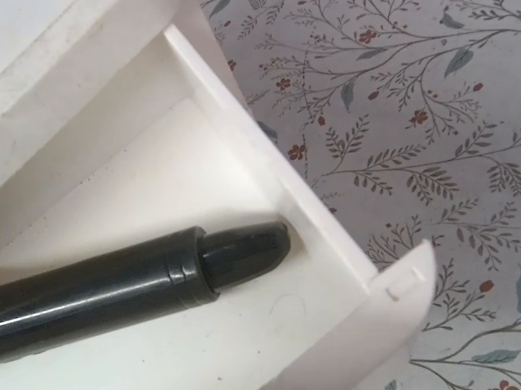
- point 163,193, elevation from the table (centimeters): 17.3
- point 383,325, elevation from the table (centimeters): 21.8
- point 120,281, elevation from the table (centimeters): 18.8
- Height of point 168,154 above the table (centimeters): 17.5
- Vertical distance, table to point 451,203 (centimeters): 0.0
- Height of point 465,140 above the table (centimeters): 0.0
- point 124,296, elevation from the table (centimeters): 18.6
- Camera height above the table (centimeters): 33.3
